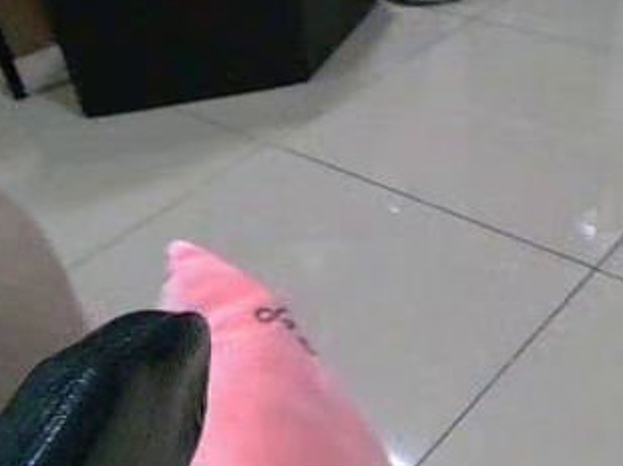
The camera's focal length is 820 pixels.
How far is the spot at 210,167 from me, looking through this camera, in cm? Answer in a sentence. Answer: I'd say 115.6 cm.
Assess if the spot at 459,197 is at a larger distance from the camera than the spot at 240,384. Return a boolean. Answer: true
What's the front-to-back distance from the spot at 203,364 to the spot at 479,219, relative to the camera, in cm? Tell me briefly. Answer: 87.9 cm, approximately.
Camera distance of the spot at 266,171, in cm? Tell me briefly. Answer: 113.2 cm.
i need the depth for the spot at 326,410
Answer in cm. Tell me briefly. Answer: Maybe 37.7 cm.
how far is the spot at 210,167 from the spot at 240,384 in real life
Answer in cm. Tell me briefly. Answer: About 82.6 cm, straight-line.
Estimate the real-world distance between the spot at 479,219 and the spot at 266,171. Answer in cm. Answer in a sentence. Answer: The distance is about 30.8 cm.
